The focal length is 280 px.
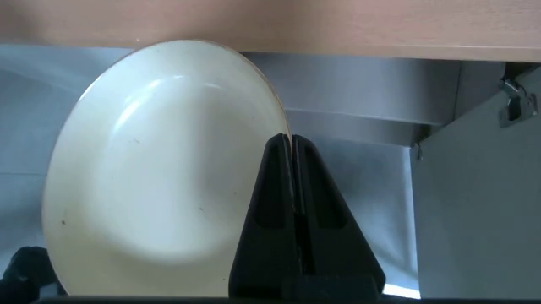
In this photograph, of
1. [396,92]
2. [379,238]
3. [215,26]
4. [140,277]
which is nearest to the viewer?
[140,277]

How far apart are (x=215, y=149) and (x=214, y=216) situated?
0.04m

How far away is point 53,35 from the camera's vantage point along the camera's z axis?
10.58 inches

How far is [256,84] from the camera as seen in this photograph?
14.9 cm

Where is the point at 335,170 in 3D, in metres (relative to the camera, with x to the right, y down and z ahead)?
(0.219, 0.067, 0.926)

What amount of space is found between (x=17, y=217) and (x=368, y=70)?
2.648ft

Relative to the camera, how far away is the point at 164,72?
173 mm

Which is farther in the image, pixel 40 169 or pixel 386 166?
pixel 386 166

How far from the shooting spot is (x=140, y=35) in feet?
0.78

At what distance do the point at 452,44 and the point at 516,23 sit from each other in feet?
0.11

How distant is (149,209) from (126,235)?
1.9 centimetres

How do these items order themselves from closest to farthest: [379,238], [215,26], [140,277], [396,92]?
[140,277], [215,26], [396,92], [379,238]

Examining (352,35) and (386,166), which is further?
(386,166)

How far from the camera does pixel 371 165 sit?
892 millimetres

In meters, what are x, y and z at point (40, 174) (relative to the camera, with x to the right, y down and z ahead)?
(-0.525, 0.056, 0.628)

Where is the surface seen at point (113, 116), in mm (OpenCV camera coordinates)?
(-101, -22, 178)

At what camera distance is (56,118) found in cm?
63.8

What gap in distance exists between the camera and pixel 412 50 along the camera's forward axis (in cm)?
18.1

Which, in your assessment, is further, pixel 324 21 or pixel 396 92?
pixel 396 92

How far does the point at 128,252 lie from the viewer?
0.16 metres

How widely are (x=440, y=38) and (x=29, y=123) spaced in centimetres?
74.8

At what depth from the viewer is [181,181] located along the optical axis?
0.17 meters

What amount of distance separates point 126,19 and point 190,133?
0.486 ft
